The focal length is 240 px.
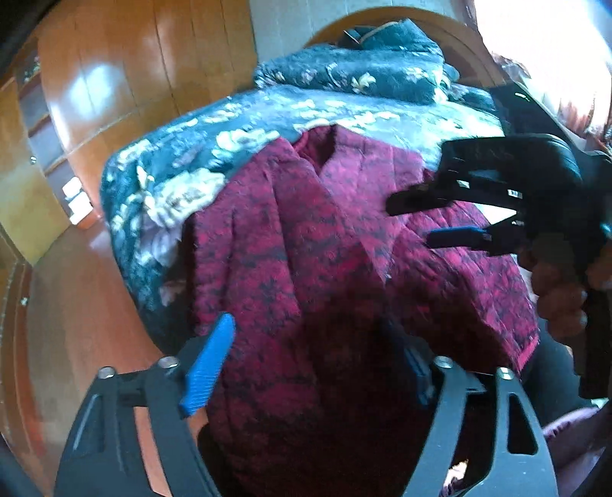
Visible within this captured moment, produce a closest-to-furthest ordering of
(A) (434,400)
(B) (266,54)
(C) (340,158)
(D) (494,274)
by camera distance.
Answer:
(A) (434,400) → (D) (494,274) → (C) (340,158) → (B) (266,54)

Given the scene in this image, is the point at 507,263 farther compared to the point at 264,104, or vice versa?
the point at 264,104

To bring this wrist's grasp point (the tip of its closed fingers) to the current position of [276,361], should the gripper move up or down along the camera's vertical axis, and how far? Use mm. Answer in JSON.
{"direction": "down", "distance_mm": 23}

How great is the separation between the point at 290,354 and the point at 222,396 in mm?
47

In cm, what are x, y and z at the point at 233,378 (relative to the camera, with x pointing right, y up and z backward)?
(-4.1, -6.9, -11.5)

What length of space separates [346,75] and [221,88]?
1662mm

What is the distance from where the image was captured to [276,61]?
114.4cm

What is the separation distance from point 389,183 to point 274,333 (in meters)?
0.224

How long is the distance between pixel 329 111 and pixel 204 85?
1.865m

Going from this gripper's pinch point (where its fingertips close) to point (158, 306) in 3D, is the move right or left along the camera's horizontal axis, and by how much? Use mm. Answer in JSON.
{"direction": "left", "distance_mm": 168}

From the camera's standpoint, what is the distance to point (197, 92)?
167.6cm

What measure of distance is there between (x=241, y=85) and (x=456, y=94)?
2.106 metres

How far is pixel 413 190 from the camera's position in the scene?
11.7cm

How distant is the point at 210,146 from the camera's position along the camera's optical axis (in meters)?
0.505

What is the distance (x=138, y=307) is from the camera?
23.5 centimetres

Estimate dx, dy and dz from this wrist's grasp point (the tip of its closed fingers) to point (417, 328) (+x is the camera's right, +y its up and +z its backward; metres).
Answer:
(0.074, -0.014, -0.008)

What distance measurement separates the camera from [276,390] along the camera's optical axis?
0.110m

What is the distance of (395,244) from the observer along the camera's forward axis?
184 millimetres

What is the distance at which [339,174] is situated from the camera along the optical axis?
0.925ft

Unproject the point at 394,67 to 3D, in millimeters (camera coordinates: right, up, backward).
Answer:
(387, 825, -739)

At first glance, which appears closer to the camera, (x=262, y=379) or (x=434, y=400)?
(x=434, y=400)

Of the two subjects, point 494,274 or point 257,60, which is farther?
point 257,60

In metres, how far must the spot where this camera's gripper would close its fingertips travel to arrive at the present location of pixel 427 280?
0.095

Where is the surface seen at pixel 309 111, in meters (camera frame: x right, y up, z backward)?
(0.011, 0.492, -0.698)

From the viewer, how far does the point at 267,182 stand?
0.267m

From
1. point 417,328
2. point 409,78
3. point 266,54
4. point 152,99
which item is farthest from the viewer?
point 266,54

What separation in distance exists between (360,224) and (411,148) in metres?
0.349
